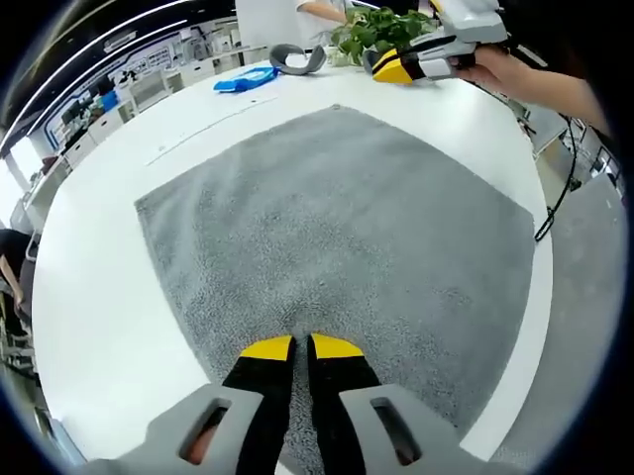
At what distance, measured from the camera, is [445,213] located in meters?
0.174

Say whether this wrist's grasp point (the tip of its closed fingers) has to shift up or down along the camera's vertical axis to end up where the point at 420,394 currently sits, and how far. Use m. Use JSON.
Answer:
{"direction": "down", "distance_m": 0.049}

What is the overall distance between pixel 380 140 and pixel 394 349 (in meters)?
0.245

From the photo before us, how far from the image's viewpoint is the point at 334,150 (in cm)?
22.8

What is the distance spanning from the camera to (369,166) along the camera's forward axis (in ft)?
0.692

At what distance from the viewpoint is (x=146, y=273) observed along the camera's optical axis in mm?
151

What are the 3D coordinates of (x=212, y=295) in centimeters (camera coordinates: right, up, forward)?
(-7.1, -4.0, 14.1)

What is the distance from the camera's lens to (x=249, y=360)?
76 mm

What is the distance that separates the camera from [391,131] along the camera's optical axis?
0.260m

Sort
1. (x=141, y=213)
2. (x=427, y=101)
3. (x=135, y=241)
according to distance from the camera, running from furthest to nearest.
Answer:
1. (x=427, y=101)
2. (x=141, y=213)
3. (x=135, y=241)

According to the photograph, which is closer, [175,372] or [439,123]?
[175,372]

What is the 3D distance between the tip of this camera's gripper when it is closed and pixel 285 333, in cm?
1.5

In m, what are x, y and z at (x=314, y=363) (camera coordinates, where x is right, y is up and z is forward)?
(0.002, -0.052, 0.079)

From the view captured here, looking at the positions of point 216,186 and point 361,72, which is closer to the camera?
point 216,186

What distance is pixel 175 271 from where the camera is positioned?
152mm

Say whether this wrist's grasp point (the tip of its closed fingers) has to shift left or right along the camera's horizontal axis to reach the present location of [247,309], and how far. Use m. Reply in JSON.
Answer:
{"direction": "left", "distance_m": 0.040}

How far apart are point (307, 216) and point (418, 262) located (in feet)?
0.324

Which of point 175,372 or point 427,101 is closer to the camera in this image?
point 175,372

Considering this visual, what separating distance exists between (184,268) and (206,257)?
0.074 feet

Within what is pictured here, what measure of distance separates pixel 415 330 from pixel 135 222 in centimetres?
30.1

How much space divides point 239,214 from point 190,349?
0.122m

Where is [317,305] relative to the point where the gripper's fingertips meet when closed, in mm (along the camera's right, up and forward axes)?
(8, 8, 11)

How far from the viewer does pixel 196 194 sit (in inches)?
7.91

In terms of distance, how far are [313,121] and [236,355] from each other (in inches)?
11.99

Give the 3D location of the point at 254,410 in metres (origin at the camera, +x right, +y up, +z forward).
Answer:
(-0.017, -0.051, 0.047)

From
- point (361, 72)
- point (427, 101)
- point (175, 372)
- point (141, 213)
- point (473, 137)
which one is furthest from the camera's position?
point (361, 72)

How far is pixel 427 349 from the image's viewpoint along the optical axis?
0.111 metres
